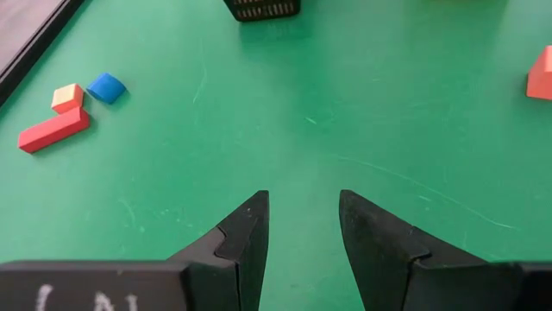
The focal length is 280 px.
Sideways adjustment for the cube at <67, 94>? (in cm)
left 27 centimeters
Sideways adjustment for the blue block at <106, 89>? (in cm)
left 22 centimeters
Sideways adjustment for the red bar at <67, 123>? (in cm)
left 25 centimeters
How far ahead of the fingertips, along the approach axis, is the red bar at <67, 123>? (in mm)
213 millimeters
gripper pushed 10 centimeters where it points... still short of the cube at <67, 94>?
yes
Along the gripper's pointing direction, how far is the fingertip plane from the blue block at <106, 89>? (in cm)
25 centimeters
